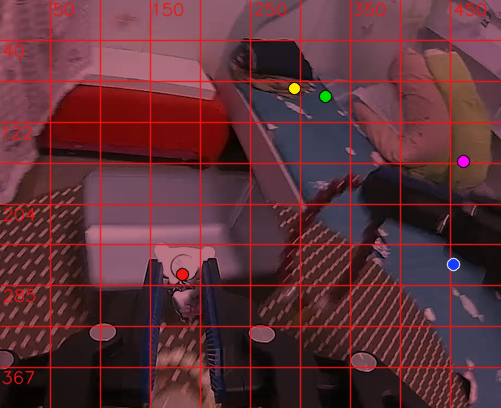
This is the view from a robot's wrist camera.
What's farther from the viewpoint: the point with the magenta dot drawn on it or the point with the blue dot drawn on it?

The point with the magenta dot drawn on it is the more distant one.

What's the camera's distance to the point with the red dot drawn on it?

12 cm from the camera.

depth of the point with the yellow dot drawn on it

The point with the yellow dot drawn on it sits about 141 cm away.

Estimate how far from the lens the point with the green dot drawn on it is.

163 cm from the camera.

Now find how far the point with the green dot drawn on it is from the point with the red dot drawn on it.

Close to 167 cm.

